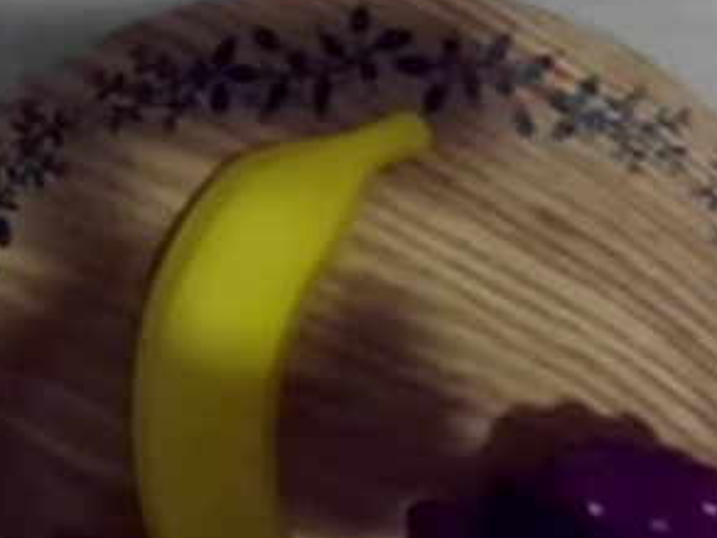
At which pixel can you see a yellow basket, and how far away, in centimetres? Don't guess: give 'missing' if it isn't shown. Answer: missing
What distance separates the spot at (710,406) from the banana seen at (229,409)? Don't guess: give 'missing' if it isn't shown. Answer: 12.7 cm
